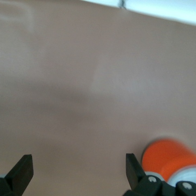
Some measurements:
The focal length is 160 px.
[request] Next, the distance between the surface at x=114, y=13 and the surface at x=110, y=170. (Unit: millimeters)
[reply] 596 millimeters
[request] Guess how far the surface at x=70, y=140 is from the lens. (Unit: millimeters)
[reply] 624 millimeters
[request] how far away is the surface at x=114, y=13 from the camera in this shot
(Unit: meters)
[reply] 0.575 meters
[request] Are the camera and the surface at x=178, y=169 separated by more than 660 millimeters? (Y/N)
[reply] N
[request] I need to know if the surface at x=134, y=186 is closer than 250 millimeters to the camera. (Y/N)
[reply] Y
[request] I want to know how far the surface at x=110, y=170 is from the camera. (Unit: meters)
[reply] 0.623 meters
